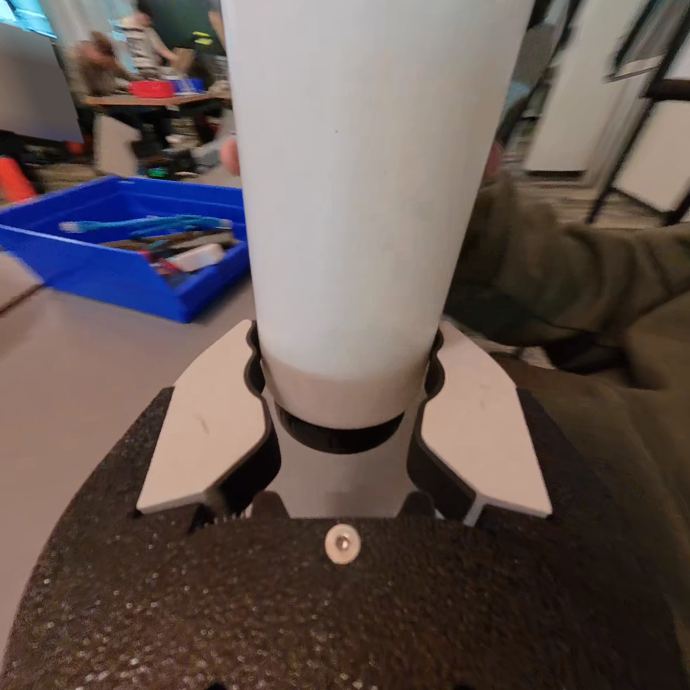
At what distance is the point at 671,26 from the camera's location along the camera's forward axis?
0.522 metres

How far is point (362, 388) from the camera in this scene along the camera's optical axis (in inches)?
3.97

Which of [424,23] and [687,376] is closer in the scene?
[424,23]

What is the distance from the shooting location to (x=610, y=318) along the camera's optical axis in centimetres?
29.5

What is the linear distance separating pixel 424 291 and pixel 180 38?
698.7cm

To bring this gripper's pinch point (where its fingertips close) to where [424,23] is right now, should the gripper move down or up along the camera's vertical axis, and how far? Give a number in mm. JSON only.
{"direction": "up", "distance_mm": 50}

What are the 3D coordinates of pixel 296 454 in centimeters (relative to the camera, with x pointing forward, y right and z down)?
(24.6, -4.1, 9.3)

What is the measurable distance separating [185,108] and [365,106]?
12.325ft

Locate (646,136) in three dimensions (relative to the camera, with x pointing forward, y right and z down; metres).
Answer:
(2.572, 2.680, -1.850)

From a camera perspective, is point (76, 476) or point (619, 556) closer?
point (619, 556)

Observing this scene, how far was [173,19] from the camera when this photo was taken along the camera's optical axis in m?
4.426

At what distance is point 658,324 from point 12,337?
2.243ft

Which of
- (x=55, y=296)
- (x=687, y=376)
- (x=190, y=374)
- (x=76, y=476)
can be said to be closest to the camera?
(x=190, y=374)

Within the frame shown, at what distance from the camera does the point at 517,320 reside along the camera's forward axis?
0.329 m

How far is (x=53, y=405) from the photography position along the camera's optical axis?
0.283 metres

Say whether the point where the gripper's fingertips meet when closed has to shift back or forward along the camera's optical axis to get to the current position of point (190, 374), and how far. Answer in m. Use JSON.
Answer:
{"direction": "back", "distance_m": 0.051}

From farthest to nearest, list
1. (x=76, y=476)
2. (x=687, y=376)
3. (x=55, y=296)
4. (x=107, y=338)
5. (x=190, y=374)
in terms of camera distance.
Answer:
(x=55, y=296)
(x=107, y=338)
(x=76, y=476)
(x=687, y=376)
(x=190, y=374)

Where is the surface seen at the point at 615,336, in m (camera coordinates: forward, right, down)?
(0.297, 0.277, -0.009)

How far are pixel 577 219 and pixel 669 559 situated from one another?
314.7 cm

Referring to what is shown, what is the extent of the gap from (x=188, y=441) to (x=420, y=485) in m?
0.059

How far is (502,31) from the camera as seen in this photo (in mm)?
61

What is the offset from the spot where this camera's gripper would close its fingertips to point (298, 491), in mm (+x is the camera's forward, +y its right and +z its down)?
(81, -35, 124)

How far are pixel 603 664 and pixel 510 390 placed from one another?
5.8cm

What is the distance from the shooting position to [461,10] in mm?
55

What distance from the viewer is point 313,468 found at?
0.775 feet

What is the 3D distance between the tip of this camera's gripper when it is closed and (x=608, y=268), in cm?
30.0

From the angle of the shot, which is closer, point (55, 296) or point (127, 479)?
point (127, 479)
